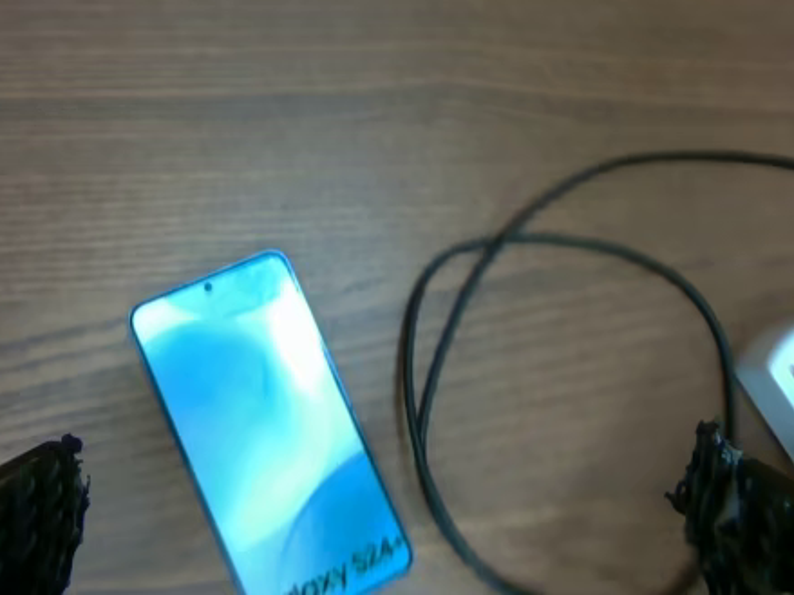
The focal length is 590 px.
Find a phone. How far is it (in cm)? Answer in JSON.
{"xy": [252, 396], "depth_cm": 25.9}
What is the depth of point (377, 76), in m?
0.302
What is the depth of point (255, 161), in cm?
28.3
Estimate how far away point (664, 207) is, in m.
0.325
